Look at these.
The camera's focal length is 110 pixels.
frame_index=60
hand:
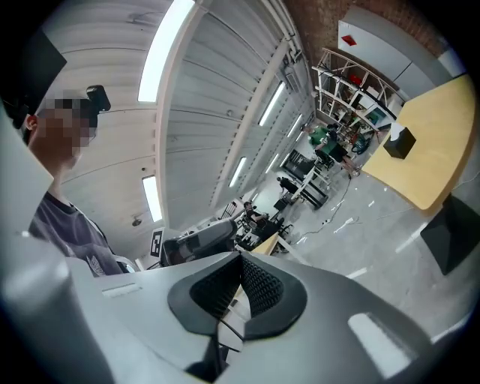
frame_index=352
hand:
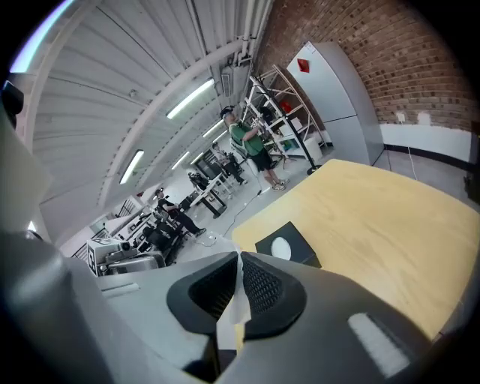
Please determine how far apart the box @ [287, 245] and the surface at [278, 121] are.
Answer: 2.51 m.
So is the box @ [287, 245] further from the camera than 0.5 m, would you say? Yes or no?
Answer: No.
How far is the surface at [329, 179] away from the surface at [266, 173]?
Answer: 1.60 m.
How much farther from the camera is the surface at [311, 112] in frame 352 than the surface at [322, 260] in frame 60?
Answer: 0.50 m.
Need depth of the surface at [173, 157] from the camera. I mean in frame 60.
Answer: 1.85 m.
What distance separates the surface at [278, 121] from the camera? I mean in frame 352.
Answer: 2.02 m.
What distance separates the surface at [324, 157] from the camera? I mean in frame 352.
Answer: 1.77 m.
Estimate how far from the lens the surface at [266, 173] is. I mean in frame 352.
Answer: 1.94 m.
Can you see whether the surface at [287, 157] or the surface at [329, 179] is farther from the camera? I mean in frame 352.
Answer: The surface at [287, 157].
